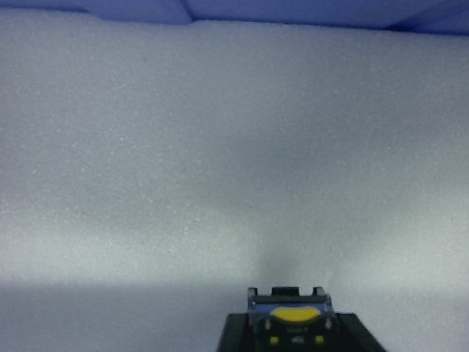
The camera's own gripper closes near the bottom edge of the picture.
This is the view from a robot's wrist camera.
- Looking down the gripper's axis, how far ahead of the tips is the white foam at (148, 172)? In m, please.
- 0.028 m
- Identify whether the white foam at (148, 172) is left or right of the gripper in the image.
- left
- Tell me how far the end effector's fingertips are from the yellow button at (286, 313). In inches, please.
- 0.9 in
